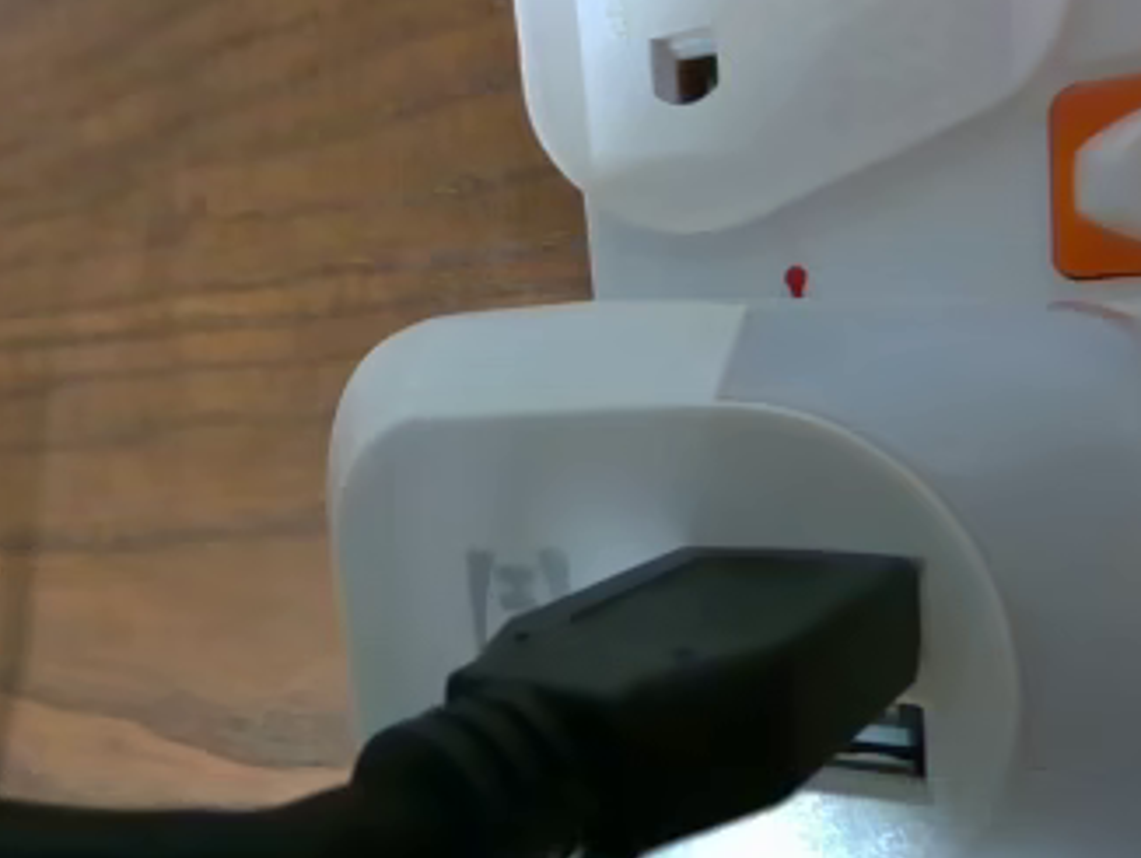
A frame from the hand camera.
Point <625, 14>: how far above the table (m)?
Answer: 0.030 m
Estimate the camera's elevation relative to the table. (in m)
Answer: 0.129 m
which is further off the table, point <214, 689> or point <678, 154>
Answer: point <678, 154>
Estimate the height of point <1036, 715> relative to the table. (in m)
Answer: 0.056 m
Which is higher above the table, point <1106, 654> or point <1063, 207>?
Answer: point <1106, 654>
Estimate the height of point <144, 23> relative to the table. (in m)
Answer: 0.000 m
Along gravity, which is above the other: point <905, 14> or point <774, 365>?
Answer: point <774, 365>
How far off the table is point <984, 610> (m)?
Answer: 0.057 m
